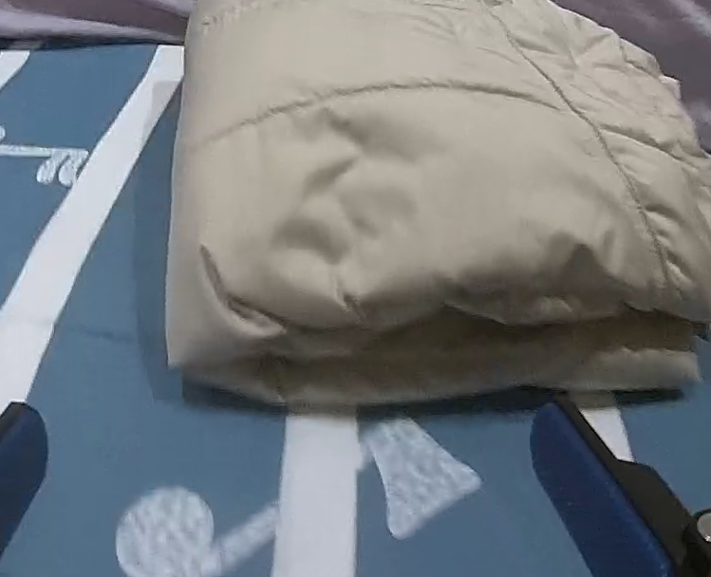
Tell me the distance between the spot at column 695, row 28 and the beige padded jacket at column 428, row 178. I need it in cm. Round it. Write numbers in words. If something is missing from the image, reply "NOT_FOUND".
forty-three centimetres

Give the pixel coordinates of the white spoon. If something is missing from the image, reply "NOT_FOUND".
NOT_FOUND

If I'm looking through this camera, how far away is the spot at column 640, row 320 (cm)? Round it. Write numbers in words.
twenty-five centimetres

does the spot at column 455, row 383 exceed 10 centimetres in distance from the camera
yes

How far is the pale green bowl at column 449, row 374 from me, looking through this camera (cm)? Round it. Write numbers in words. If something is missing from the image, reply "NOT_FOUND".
NOT_FOUND

